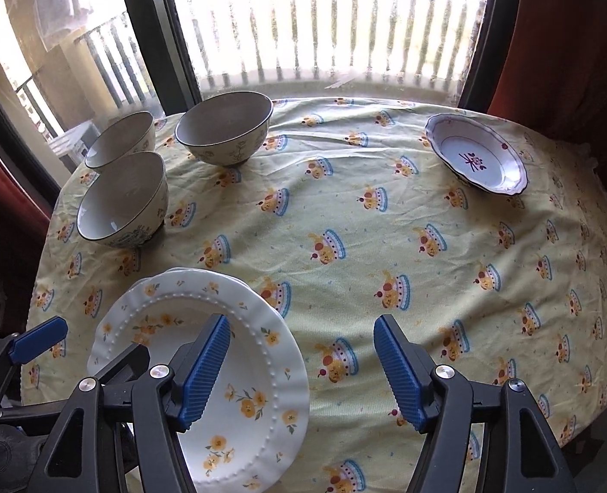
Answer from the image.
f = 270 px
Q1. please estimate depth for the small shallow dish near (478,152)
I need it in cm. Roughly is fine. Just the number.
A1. 34

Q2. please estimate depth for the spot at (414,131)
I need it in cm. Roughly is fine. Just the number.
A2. 37

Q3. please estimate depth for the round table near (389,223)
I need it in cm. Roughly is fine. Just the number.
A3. 28

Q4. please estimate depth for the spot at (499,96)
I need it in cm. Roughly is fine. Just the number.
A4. 40

